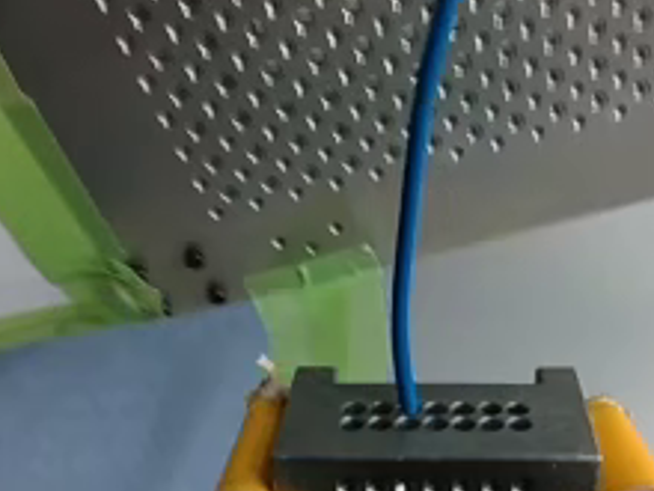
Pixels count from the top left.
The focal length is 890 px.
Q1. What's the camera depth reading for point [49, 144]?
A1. Around 405 millimetres.

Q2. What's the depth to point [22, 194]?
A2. Around 425 millimetres.

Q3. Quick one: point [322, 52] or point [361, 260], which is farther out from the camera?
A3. Point [361, 260].

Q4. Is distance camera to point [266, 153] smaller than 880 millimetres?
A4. Yes.

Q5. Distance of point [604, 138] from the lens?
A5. Around 429 millimetres.

